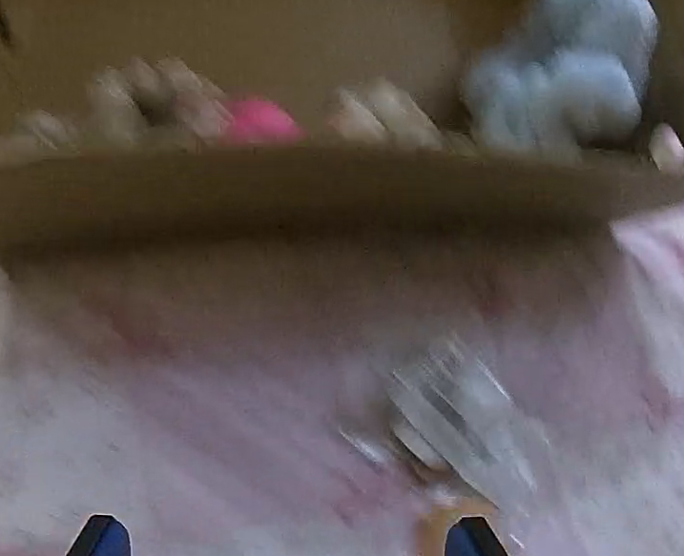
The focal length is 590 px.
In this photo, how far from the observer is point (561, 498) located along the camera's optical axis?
185 millimetres

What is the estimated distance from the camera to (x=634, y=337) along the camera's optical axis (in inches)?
9.11

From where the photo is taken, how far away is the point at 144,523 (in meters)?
0.154

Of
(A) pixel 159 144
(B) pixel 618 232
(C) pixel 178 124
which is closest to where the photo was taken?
(A) pixel 159 144

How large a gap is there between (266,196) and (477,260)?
0.100m

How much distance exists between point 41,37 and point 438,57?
178mm

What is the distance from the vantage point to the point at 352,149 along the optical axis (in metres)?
0.138

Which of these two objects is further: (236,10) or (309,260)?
(236,10)

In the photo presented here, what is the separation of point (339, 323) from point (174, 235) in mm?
66

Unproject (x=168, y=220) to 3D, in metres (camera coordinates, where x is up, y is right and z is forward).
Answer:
(0.019, -0.056, 0.184)

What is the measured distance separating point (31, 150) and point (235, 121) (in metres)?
0.101

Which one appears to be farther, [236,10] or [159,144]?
[236,10]

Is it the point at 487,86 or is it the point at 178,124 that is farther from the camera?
the point at 487,86

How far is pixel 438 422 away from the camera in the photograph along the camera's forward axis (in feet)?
0.605

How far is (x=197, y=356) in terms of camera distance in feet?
0.610

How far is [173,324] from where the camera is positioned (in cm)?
18.9

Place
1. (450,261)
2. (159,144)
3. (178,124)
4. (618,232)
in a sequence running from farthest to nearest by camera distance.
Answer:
(618,232), (450,261), (178,124), (159,144)

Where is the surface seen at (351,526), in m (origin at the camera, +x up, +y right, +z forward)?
(-0.076, 0.004, 0.169)

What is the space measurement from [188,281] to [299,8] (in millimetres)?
140

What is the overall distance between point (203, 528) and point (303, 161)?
0.108 meters

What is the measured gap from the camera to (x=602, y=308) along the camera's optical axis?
0.236 meters

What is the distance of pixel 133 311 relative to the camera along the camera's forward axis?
188mm

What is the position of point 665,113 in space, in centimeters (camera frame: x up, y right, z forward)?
(8.0, 14.8, 23.4)
